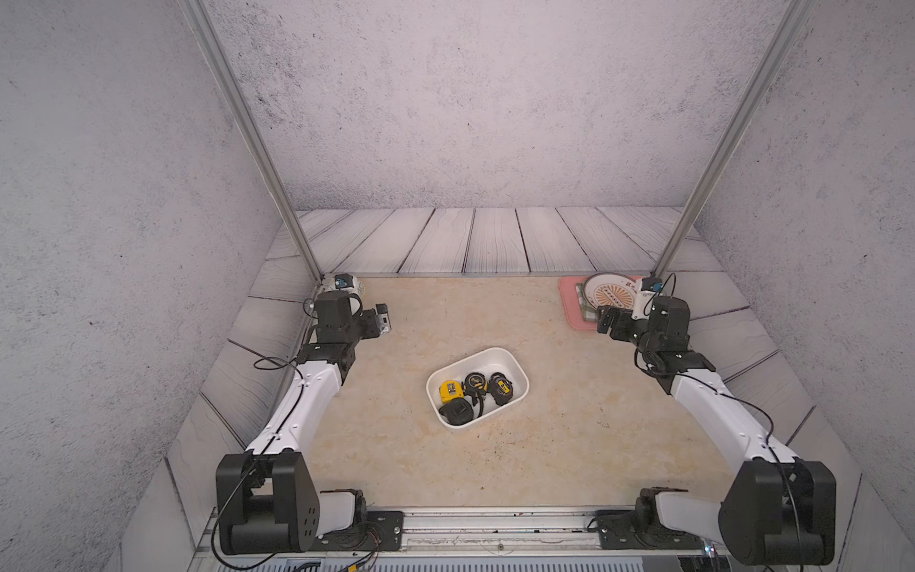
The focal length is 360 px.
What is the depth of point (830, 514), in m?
0.41
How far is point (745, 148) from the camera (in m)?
0.88
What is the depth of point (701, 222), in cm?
105.1
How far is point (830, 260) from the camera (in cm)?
67.7
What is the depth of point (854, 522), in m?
0.64
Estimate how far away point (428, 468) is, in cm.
84.0
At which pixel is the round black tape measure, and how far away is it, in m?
(475, 384), 0.930 m
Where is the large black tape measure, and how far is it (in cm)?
(459, 411), 87.9 cm
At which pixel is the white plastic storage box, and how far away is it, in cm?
(496, 360), 96.8 cm
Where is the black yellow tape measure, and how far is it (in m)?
(501, 389), 0.918 m
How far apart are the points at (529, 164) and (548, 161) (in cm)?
5.1
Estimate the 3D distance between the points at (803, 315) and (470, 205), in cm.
82.3
